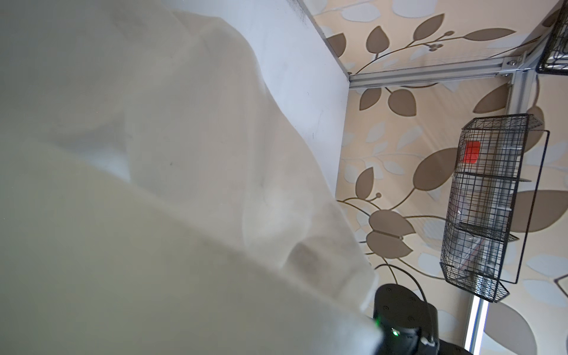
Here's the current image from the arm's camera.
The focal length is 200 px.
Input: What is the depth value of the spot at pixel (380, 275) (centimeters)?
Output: 66.5 cm
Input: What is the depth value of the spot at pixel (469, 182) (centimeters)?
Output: 50.9 cm
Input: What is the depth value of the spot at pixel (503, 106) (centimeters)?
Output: 50.6 cm
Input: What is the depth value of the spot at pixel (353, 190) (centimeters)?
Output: 71.0 cm
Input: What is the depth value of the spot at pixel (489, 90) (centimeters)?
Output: 51.9 cm
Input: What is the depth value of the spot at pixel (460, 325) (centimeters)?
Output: 55.4 cm
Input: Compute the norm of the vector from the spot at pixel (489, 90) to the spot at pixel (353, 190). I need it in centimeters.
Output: 43.2 cm
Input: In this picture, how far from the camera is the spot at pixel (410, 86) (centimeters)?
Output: 61.5 cm
